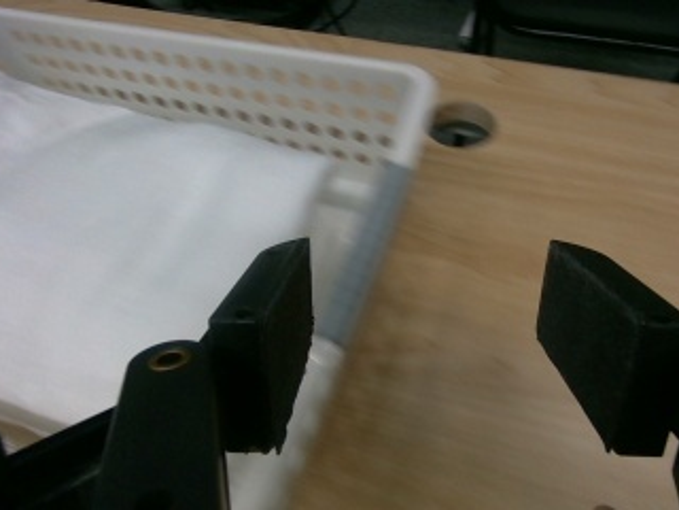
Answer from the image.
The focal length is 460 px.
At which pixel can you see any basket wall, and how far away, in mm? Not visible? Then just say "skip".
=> x=366, y=256, 160mm
